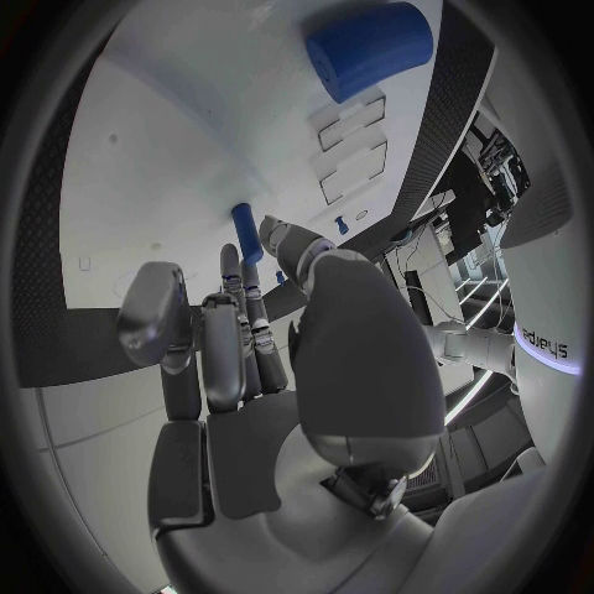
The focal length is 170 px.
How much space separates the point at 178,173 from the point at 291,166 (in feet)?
0.28

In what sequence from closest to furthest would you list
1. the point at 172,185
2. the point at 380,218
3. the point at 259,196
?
the point at 172,185 → the point at 259,196 → the point at 380,218

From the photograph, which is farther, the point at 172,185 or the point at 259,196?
the point at 259,196

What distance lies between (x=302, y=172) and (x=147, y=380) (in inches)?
60.89

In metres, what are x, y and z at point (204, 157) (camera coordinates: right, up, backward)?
(-0.055, 0.069, -0.083)

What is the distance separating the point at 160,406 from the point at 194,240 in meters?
1.49

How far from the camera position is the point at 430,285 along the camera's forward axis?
109.5 cm

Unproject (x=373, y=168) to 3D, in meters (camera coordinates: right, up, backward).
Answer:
(0.077, 0.098, -0.133)

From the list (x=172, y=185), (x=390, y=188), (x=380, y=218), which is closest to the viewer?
(x=172, y=185)

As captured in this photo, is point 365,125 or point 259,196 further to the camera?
point 259,196

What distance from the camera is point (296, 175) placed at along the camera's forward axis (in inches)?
5.16

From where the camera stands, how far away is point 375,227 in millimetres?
361

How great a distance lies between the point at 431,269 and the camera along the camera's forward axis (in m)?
1.07

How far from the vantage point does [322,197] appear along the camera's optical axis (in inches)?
6.84

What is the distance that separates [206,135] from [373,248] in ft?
2.03

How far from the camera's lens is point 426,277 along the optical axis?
1.10 meters

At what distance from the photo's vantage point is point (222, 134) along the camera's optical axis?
0.08 meters

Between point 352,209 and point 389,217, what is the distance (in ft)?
0.63

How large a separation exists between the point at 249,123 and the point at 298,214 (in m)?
0.11

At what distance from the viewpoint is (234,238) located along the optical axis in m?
0.17

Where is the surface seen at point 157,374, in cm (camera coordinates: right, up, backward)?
(-103.6, -48.7, -98.6)

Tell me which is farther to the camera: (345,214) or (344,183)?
(345,214)

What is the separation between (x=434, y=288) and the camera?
1078mm
